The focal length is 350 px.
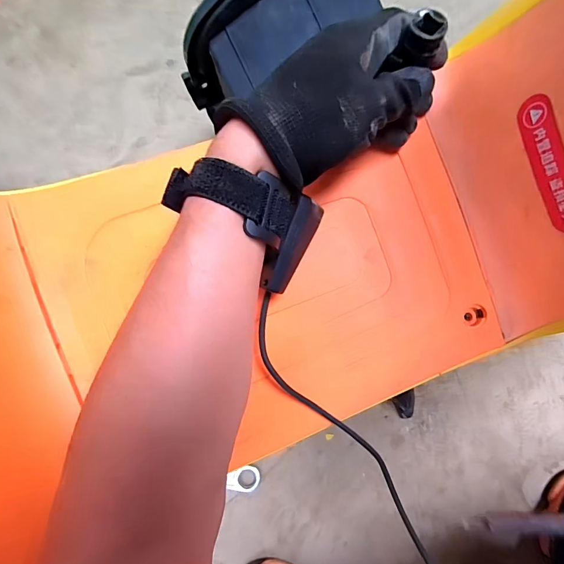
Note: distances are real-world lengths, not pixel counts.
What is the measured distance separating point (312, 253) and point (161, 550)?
0.199 meters

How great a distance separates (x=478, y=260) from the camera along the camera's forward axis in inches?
10.44

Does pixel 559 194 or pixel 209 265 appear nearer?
pixel 209 265

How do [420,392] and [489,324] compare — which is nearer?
[489,324]

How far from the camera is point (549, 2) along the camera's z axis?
21.1cm

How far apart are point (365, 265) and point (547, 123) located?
142mm

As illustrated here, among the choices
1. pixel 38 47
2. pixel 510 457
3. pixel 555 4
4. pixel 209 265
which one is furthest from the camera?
pixel 38 47

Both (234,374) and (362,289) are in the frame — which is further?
(362,289)

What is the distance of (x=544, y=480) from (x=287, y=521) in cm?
38.4

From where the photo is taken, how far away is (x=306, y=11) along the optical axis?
0.404 m

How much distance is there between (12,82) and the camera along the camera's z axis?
24.64 inches

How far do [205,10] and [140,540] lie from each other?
0.444 metres

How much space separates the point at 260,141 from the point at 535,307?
0.231m

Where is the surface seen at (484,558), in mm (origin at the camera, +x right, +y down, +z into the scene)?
(295, 402, 455)

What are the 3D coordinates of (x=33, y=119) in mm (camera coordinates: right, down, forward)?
(-391, -255, 609)

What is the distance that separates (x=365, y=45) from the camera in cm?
21.1

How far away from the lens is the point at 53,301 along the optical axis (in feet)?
0.922

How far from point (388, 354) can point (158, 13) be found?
690mm

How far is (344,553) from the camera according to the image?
0.461 meters

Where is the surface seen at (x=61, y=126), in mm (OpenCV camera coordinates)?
(-349, -245, 607)

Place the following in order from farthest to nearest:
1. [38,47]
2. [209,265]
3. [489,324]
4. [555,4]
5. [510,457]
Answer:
[38,47] → [510,457] → [489,324] → [555,4] → [209,265]

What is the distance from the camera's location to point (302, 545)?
0.467m

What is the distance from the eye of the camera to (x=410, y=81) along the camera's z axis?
22.0 cm
